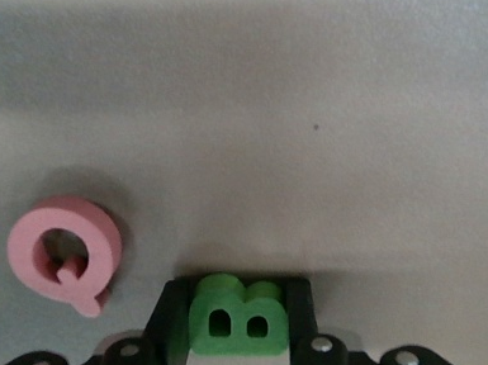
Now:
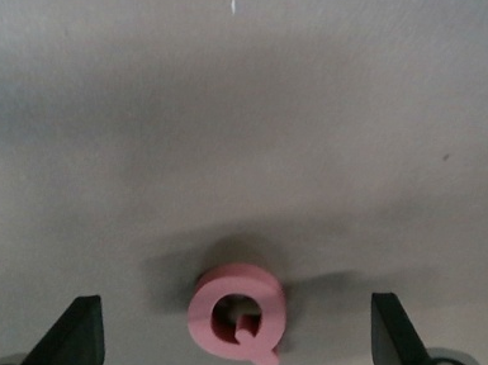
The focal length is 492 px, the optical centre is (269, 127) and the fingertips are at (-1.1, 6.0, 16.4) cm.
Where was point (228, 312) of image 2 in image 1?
[57, 249]
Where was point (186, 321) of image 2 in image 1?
[7, 246]
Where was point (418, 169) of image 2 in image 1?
[284, 133]
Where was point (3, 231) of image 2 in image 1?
out of view
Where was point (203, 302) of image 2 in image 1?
[27, 229]
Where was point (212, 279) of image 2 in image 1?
[40, 207]
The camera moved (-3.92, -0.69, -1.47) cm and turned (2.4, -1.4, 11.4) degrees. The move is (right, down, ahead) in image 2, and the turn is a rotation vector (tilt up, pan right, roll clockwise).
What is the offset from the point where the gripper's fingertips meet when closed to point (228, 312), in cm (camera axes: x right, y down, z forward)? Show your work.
In image 1: (57, 249)
Lens distortion: small
Without the rotation = (57, 249) rotated by (-2.4, 1.4, -11.4) degrees = (99, 308)
Shift in x = 99 - 228 = -129 px
Pixels from centre = 99 - 269 = -170 px
Depth = (focal length · move right - pixels from centre · move ahead) / shift = (492 · (-3.92) - (-170) · (-1.47)) / (-129) = (-1928.64 - 249.9) / (-129) = -2178.54 / (-129) = 16.9 cm
Right of the camera = (x - centre x) · depth / focal length = (228 - 269) · 16.9 / 492 = -1.4 cm
Down from the camera = (y - centre y) · depth / focal length = (312 - 127) · 16.9 / 492 = 6.4 cm
Offset = (right, down, depth) - fingertips = (-1.4, 6.4, 16.9) - (-1.1, 6.0, 16.4) = (-0.3, 0.4, 0.5) cm
Is that point where the fingertips would close? yes
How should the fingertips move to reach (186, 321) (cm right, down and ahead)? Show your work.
In image 1: (7, 246)
Lens distortion: small
Without the rotation = (7, 246) rotated by (-2.4, 1.4, -11.4) degrees = (49, 315)
Shift in x = 49 - 186 = -137 px
Pixels from centre = 49 - 269 = -220 px
Depth = (focal length · move right - pixels from centre · move ahead) / shift = (492 · (-3.92) - (-220) · (-1.47)) / (-137) = (-1928.64 - 323.4) / (-137) = -2252.04 / (-137) = 16.4 cm
Right of the camera = (x - centre x) · depth / focal length = (186 - 269) · 16.4 / 492 = -2.8 cm
Down from the camera = (y - centre y) · depth / focal length = (321 - 127) · 16.4 / 492 = 6.5 cm
Offset = (right, down, depth) - fingertips = (-2.8, 6.5, 16.4) - (-1.1, 6.0, 16.4) = (-1.7, 0.5, 0.0) cm
Is that point where the fingertips would close? yes
